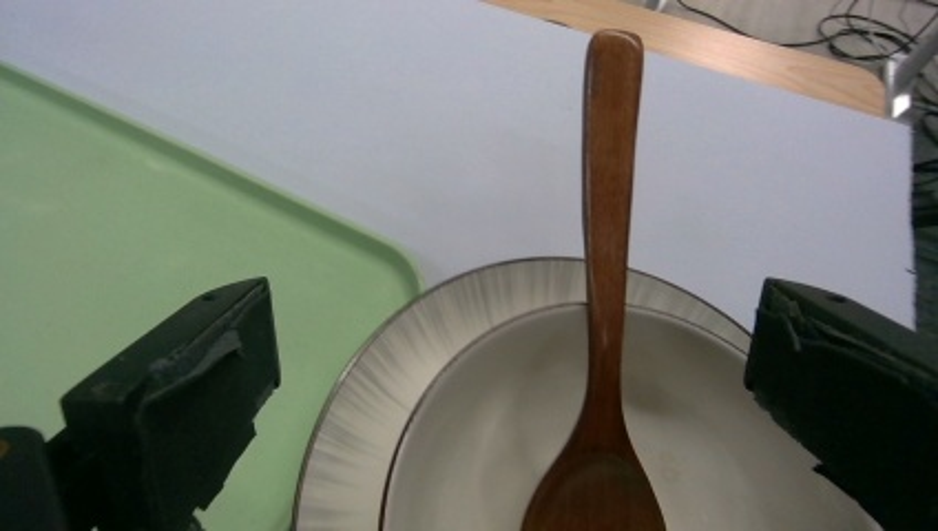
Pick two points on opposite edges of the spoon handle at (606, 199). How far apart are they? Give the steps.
Real size ≈ 10.9 cm
Opposite edges: (594, 423), (615, 34)
Apparent size = sqrt((615 - 594)^2 + (423 - 34)^2) = 390 px
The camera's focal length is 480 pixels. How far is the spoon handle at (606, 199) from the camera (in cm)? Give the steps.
Depth = focal length * real size / apparent size = 480 * 10.9 / 390 = 13.4 cm
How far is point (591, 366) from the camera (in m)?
0.13
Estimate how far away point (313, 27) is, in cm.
34.7
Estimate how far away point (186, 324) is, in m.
0.07
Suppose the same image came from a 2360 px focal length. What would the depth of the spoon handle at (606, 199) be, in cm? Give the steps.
Depth = focal length * real size / apparent size = 2360 * 10.9 / 390 = 66.0 cm
